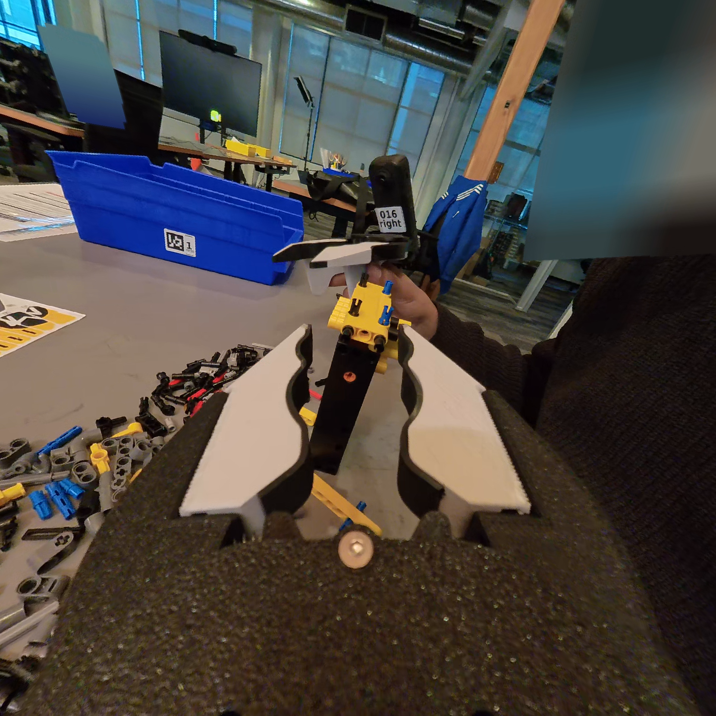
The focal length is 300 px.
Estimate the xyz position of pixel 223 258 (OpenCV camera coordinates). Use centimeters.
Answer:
(-19.4, -14.4, 43.4)

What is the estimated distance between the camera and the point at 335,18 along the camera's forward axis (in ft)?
15.184

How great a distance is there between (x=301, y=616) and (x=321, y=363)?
283mm

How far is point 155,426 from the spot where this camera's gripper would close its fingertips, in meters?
0.155

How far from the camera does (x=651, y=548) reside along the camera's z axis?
6.74 inches

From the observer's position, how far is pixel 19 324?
25.3 cm

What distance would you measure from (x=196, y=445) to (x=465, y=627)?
0.218 ft

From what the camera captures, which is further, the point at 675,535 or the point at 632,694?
the point at 675,535

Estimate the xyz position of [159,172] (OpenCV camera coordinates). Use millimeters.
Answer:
(-355, -332, 538)

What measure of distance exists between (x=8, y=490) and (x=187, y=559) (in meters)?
0.170

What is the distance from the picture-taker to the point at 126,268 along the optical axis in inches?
15.22

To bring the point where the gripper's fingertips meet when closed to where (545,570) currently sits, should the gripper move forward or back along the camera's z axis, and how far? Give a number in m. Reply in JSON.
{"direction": "back", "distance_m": 0.100}

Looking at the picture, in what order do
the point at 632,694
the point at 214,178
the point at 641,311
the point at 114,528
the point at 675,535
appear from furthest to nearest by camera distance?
the point at 214,178 → the point at 641,311 → the point at 675,535 → the point at 114,528 → the point at 632,694

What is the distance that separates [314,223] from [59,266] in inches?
188.75

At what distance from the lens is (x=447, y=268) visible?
2.131 metres

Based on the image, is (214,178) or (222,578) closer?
(222,578)

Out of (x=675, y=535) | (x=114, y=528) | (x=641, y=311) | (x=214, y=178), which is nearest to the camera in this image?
(x=114, y=528)

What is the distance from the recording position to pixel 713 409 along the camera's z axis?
0.547 ft

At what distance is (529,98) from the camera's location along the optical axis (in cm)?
488.4

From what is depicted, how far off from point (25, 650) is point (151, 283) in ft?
1.161

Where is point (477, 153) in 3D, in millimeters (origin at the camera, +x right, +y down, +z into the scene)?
(929, -1589, 2334)

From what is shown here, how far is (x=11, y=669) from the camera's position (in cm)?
10.3

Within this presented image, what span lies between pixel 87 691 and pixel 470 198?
2.331m

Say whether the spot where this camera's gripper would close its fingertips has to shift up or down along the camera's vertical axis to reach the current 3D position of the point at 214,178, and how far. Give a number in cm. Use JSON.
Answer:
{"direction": "up", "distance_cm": 31.2}

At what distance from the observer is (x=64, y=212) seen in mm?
483

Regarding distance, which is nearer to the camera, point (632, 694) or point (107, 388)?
point (632, 694)

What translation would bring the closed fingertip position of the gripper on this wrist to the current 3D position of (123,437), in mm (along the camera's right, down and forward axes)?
(-145, 64, 33)
